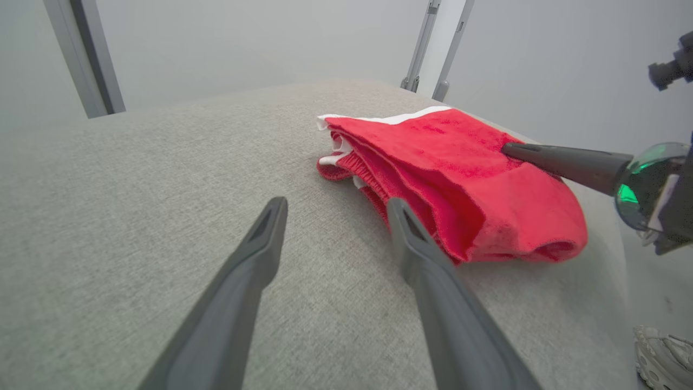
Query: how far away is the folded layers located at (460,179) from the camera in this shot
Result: That's 0.158 metres.
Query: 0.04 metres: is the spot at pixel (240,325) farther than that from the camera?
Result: yes
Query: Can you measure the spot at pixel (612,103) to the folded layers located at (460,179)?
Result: That's roughly 0.844 metres.
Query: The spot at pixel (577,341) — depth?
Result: It's roughly 0.146 metres from the lens.
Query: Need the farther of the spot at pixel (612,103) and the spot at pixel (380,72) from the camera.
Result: I think the spot at pixel (380,72).
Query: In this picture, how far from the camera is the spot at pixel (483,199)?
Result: I'd estimate 0.143 metres.
